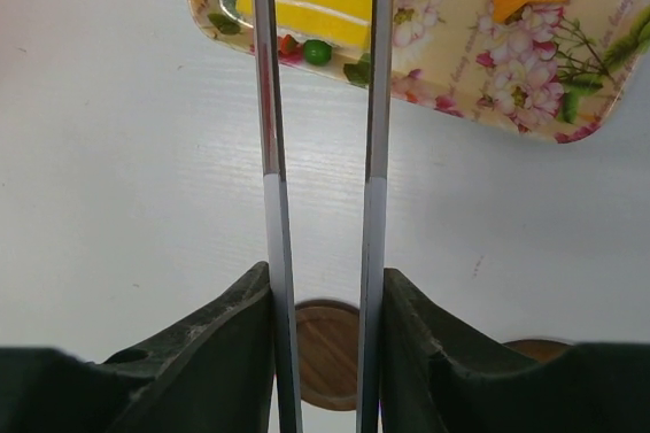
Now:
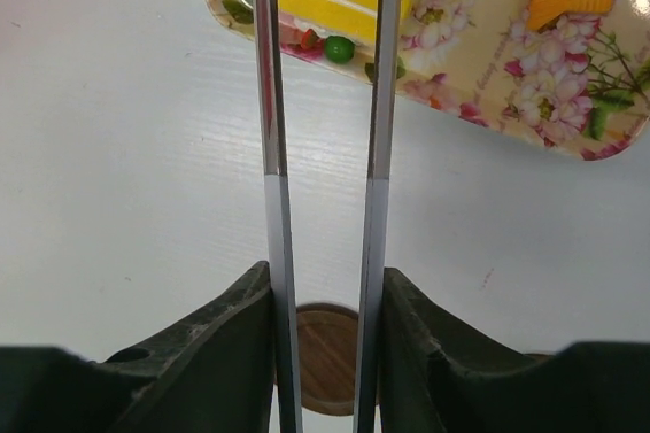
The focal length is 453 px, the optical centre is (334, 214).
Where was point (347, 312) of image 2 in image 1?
[346, 307]
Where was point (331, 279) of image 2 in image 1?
[327, 275]
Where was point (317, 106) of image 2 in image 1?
[303, 108]
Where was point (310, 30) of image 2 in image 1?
[288, 36]
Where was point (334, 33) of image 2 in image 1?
[311, 37]
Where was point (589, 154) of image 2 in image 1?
[563, 137]
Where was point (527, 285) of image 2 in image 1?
[517, 271]
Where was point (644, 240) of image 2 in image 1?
[628, 220]
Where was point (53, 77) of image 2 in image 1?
[58, 96]
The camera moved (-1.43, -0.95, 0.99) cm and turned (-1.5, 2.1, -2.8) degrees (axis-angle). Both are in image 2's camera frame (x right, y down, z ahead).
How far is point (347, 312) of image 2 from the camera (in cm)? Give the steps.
Match in image 1: (346, 307)
Lens distortion: small
Without the rotation = (346, 307) rotated by (1.5, -2.1, 2.8) degrees = (325, 295)
Parallax in x = 325 - 347 = -22 px
Pixels from centre = 325 - 334 = -9 px
Depth = (focal length * move right - pixels from centre * move ahead) / parallax = (453 * (-1.43) - (-9) * 0.99) / (-22) = (-647.79 - (-8.91)) / (-22) = -638.88 / (-22) = 29.0 cm
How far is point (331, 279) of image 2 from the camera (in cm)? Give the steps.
Match in image 1: (327, 275)
Lens distortion: small
Without the rotation = (327, 275) rotated by (1.5, -2.1, 2.8) degrees = (308, 262)
Parallax in x = 308 - 331 = -23 px
Pixels from centre = 308 - 334 = -26 px
Depth = (focal length * move right - pixels from centre * move ahead) / parallax = (453 * (-1.43) - (-26) * 0.99) / (-23) = (-647.79 - (-25.74)) / (-23) = -622.05 / (-23) = 27.0 cm
